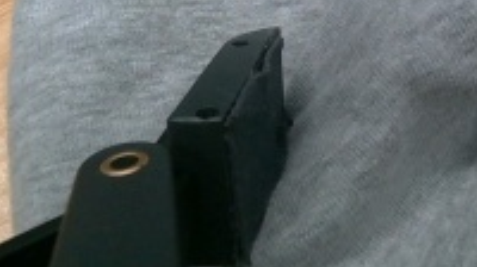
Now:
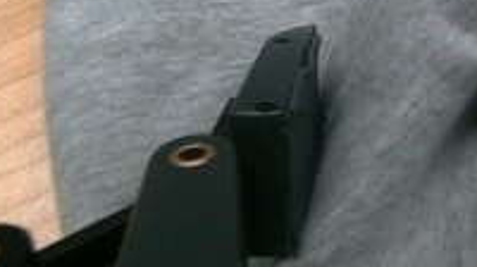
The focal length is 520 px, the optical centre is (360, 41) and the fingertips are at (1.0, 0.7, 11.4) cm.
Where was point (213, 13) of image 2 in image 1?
[184, 10]
